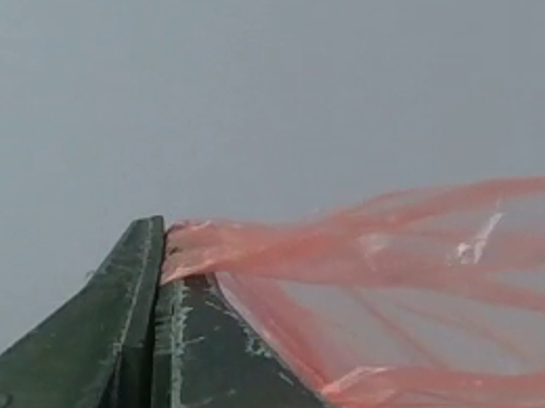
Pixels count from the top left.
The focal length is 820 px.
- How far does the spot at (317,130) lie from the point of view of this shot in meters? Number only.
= 0.421
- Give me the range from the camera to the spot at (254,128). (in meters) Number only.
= 0.423
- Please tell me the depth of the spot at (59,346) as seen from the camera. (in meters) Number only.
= 0.091
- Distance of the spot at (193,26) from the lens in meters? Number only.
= 0.407
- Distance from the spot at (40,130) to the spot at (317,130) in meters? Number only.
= 0.148
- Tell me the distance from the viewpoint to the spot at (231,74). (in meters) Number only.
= 0.414
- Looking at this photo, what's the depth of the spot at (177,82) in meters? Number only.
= 0.417
